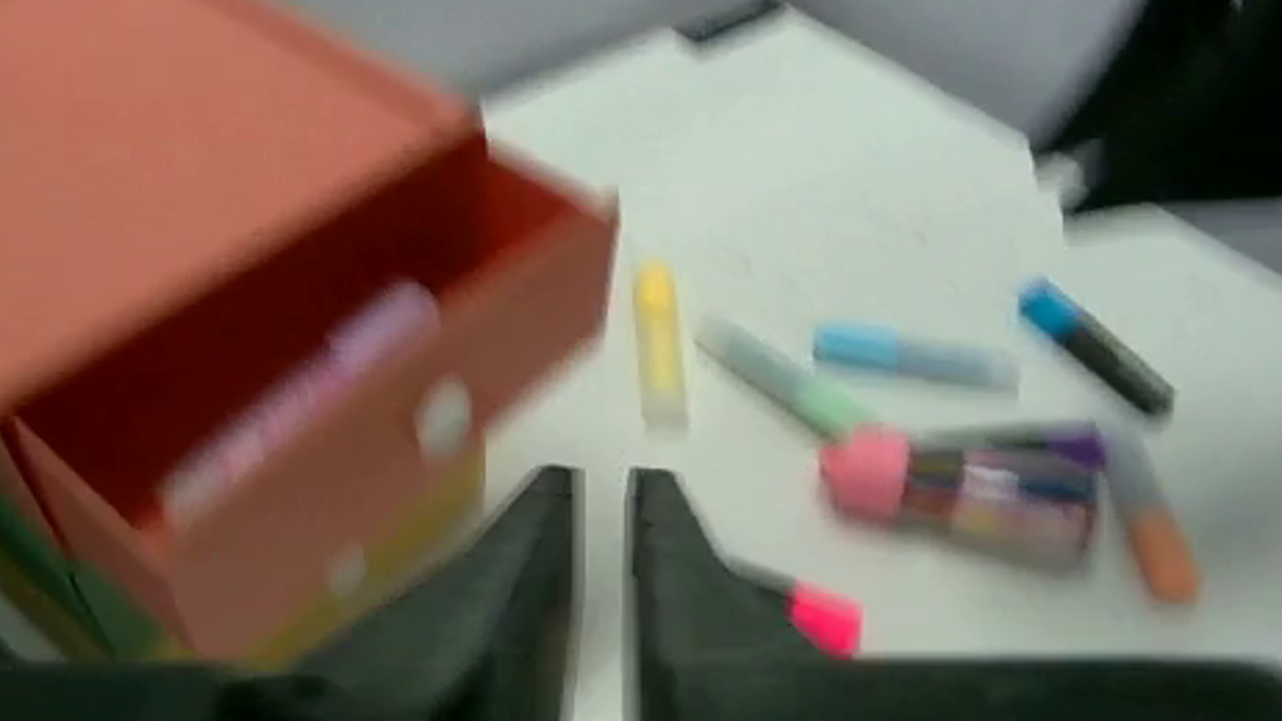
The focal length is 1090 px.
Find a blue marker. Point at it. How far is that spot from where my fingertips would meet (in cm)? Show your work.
Where the fingertips would meet: at (603, 493), depth ~ 14.9 cm
Blue marker: at (839, 345), depth ~ 62.0 cm
Ahead = object depth - fingertip depth = 62.0 - 14.9 = 47.1 cm
Right of the fingertips ~ 11.7 cm
Down from the fingertips ~ -3.1 cm
Straight-line distance = sqrt(ahead**2 + right**2 + down**2) = sqrt(47.1**2 + 11.7**2 + (-3.1)**2) = 48.6 cm
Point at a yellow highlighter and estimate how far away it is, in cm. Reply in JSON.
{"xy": [653, 289], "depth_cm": 63.3}
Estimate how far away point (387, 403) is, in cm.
31.1
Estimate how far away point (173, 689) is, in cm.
3.8
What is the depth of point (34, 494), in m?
0.303
